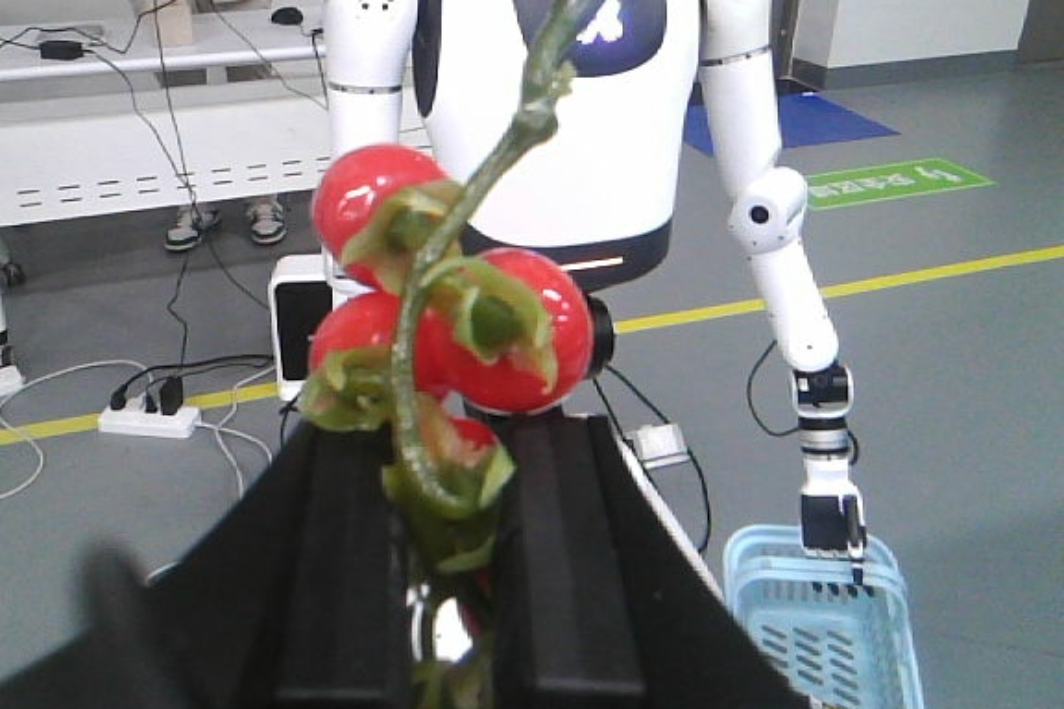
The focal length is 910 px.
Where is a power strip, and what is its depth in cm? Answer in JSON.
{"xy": [130, 421], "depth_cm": 214.0}
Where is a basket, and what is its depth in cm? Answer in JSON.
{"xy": [832, 634], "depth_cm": 145.2}
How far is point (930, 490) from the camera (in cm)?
195.7
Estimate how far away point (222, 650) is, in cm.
7.8
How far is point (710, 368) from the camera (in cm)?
239.2
